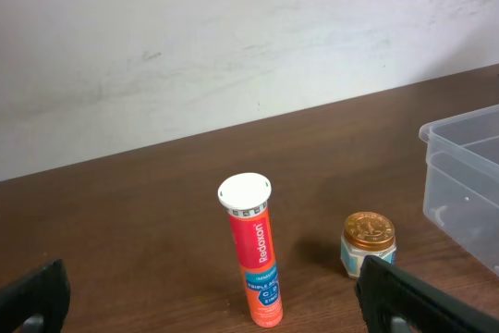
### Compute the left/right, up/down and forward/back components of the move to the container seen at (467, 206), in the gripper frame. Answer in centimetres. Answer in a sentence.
The hand-frame displacement from the fingertips to the container seen at (467, 206) is 21.5cm right, 7.0cm down and 14.3cm forward.

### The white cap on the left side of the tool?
No.

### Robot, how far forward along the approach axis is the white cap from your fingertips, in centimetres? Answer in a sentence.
The forward offset of the white cap from the gripper's fingertips along the gripper's pointing direction is 8.6cm.

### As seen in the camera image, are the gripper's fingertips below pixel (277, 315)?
No.

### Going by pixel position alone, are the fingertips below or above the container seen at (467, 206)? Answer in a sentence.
The fingertips appear below the container seen at (467, 206) in the picture.

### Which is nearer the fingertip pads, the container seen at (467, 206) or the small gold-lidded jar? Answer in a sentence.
Among the container seen at (467, 206) and the small gold-lidded jar, the end effector's fingertips are closer to the small gold-lidded jar.

